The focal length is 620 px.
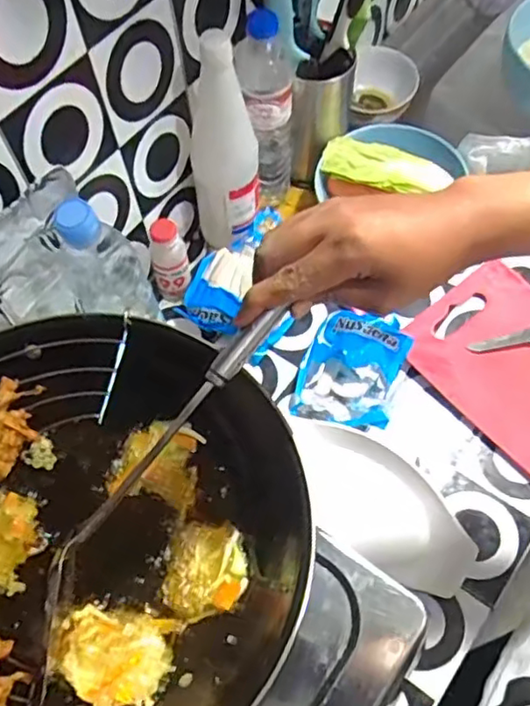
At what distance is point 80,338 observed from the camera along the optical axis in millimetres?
462

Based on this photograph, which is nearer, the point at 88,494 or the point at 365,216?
the point at 365,216

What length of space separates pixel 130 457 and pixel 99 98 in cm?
31.3

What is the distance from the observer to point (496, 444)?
65.0 cm

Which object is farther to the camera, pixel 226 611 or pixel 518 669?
pixel 518 669

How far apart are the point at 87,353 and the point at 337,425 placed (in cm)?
28.6

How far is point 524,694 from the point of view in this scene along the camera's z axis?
417 mm

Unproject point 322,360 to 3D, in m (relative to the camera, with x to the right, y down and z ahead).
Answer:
(0.063, 0.010, 0.688)

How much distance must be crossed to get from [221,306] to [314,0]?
1.099ft

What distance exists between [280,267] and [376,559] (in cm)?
32.8

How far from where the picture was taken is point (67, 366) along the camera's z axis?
0.464m

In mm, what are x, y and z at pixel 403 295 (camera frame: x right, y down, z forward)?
(82, -33, 371)

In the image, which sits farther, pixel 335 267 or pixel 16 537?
pixel 16 537

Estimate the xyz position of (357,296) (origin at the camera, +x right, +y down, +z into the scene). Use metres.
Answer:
(0.055, -0.033, 0.376)

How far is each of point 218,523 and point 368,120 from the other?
56.7 centimetres

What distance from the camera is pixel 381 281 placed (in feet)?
1.202

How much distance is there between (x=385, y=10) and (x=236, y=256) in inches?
18.79

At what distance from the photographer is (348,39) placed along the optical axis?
2.237 ft

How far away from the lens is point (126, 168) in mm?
630

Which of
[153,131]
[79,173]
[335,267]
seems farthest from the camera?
[153,131]

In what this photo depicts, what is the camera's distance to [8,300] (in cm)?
58.4

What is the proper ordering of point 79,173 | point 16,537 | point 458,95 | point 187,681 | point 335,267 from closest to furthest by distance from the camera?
1. point 335,267
2. point 187,681
3. point 16,537
4. point 79,173
5. point 458,95

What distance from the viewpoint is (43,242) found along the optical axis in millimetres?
585
